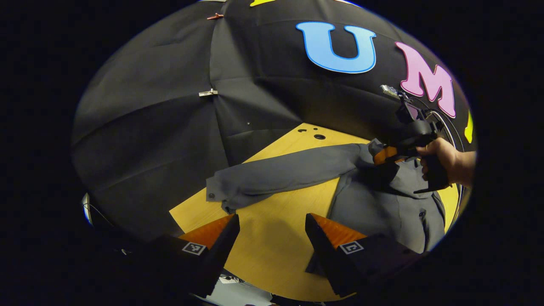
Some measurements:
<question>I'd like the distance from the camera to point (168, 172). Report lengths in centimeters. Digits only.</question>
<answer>54.2</answer>
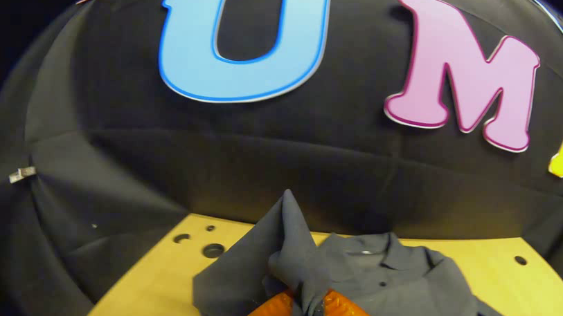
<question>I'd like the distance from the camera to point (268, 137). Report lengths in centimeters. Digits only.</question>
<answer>38.8</answer>
